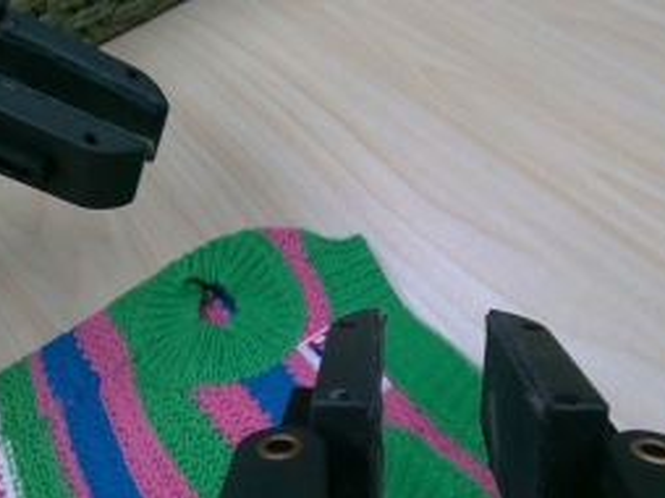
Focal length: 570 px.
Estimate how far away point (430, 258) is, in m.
0.211
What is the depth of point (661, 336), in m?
0.183
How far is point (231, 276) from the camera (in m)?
0.207
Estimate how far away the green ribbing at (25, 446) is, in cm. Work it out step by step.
True size ≈ 1.5 cm
Endpoints: (9, 451), (51, 438)
Apparent size = √((51 - 9)² + (451 - 438)²) = 44 px
Distance from the camera = focal length × true size / apparent size = 570 × 1.5 / 44 = 19.4 cm
